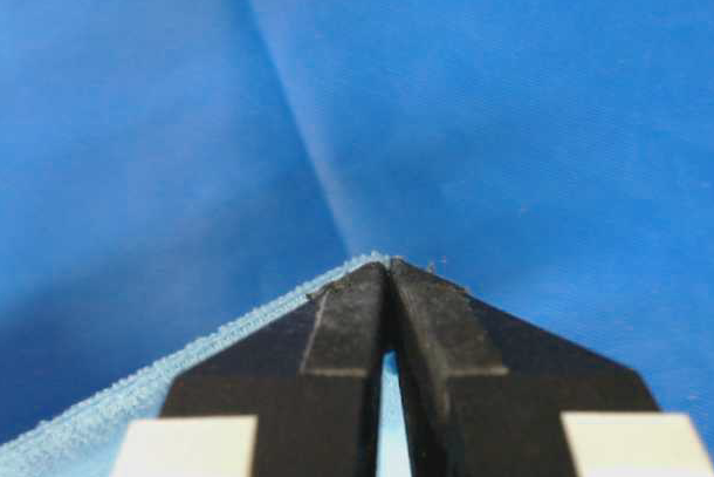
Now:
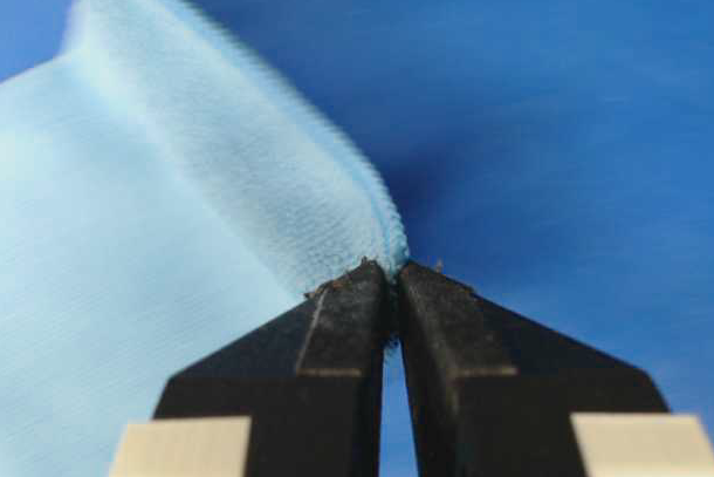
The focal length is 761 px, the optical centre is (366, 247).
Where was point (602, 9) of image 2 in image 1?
[648, 291]
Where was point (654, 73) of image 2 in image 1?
[697, 364]
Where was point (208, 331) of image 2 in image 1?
out of view
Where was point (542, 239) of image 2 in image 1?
out of view
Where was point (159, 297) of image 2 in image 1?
out of view
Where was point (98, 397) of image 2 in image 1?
out of view
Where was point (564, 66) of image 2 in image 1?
[606, 348]
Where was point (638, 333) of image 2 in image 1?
out of view
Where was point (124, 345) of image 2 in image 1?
out of view
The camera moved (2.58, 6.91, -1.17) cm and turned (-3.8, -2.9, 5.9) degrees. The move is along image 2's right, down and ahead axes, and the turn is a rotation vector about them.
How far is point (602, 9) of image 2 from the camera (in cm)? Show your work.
In image 1: (648, 291)
Lens distortion: small
With the camera's turn undone = (648, 291) rotated by (3.8, 2.9, -5.9) degrees = (693, 209)
Shift in y = 209 - 9 = 200 px
Pixels from centre = 209 - 247 = -38 px
Depth = (focal length * move down - pixels from centre * move ahead) / shift = (761 * 6.91 - (-38) * (-1.17)) / 200 = (5258.51 - 44.46) / 200 = 5214.05 / 200 = 26.1 cm
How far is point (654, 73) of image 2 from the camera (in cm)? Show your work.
In image 1: (697, 364)
Lens distortion: small
With the camera's turn undone = (697, 364) rotated by (3.8, 2.9, -5.9) degrees = (749, 278)
Shift in y = 278 - 73 = 205 px
Pixels from centre = 278 - 247 = 31 px
Depth = (focal length * move down - pixels from centre * move ahead) / shift = (761 * 6.91 - 31 * (-1.17)) / 205 = (5258.51 - (-36.27)) / 205 = 5294.78 / 205 = 25.8 cm
